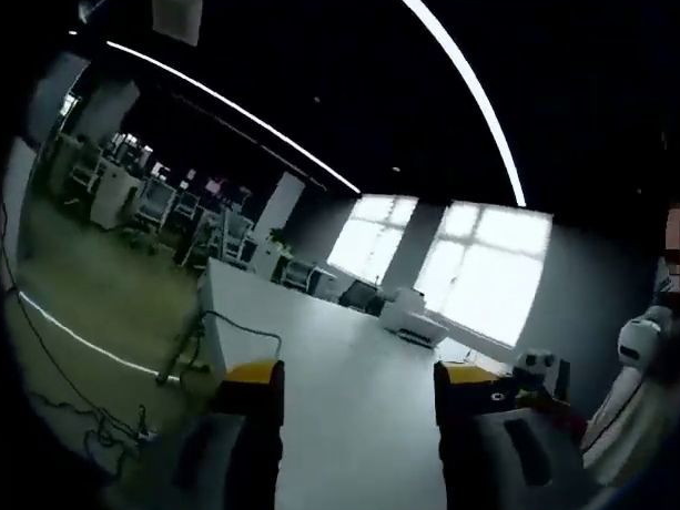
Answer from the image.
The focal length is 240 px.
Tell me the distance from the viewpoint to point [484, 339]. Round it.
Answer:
8 feet
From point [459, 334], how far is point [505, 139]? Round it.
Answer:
8 feet
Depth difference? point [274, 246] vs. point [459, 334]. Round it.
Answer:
4 feet
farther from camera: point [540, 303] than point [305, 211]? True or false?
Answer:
false
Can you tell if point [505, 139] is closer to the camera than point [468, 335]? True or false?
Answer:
true
